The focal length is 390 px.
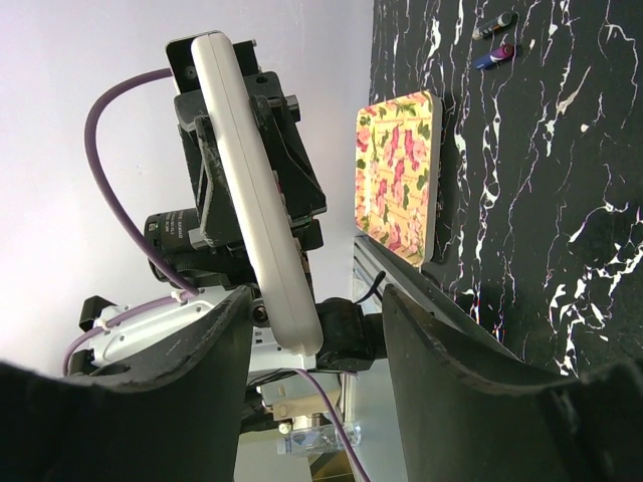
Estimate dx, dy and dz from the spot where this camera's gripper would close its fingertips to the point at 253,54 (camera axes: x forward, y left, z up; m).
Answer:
(0.127, 0.049, 0.154)

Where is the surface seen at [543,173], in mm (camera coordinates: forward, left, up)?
(305, -170, 56)

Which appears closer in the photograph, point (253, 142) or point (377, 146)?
point (253, 142)

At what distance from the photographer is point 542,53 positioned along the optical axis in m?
0.298

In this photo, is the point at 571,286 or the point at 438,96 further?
the point at 438,96

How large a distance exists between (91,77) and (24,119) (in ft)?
0.435

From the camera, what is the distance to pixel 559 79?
284mm

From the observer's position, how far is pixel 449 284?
457mm

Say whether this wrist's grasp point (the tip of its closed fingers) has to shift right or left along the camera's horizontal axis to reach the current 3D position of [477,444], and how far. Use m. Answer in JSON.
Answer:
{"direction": "right", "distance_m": 0.026}

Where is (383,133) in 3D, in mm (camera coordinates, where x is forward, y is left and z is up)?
(620, -91, 177)

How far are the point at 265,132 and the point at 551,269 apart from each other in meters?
0.254

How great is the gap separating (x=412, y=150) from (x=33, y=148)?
0.625 metres

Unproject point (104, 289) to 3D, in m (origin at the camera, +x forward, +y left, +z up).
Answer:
(0.764, 0.431, -0.087)

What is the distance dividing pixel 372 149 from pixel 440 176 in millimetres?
239

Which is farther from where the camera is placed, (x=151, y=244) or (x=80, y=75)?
(x=80, y=75)

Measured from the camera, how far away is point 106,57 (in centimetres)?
63.1

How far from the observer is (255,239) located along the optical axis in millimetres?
133

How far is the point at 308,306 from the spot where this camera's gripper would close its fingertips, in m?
0.021

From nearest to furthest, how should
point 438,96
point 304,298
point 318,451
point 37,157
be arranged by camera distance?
point 304,298 → point 438,96 → point 37,157 → point 318,451

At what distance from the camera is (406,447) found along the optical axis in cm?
10.6

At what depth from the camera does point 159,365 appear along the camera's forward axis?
0.251 ft

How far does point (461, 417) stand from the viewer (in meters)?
0.065

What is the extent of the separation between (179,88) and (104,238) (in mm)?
574

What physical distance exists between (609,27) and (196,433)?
12.39 inches

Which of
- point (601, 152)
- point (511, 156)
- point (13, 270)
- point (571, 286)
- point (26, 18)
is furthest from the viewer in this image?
point (13, 270)

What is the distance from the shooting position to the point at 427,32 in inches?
18.69

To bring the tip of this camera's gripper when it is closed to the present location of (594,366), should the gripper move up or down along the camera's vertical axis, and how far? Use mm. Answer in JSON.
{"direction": "down", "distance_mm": 64}
